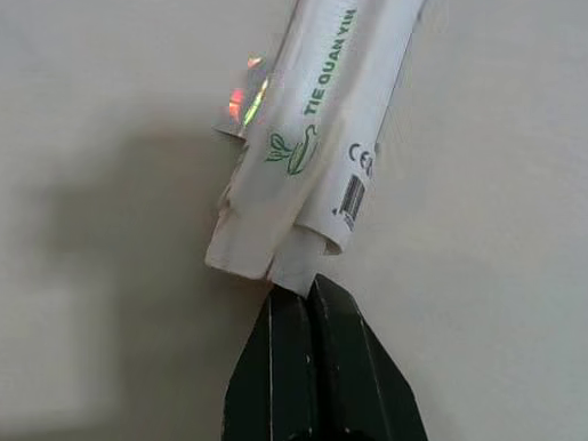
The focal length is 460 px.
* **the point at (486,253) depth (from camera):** 115 mm
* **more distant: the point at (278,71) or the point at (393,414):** The point at (278,71)
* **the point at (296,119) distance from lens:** 107 mm
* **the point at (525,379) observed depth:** 106 mm
